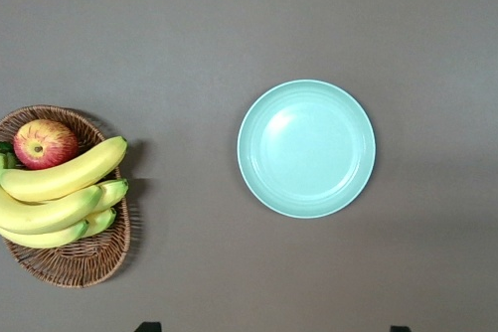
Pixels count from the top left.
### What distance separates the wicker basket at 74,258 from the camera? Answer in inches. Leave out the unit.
24

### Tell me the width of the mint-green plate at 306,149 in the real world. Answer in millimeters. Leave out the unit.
200

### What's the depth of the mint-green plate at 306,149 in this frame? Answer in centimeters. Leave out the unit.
58

